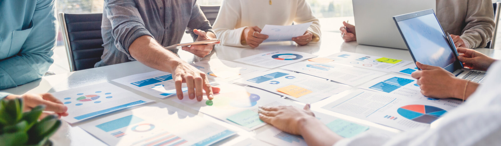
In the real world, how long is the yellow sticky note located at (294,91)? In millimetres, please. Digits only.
84
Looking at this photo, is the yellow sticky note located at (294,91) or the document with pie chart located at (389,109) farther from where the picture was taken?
yellow sticky note
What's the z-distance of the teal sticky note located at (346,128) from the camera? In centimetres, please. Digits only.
62
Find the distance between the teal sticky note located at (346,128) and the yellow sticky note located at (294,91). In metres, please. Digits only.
0.22
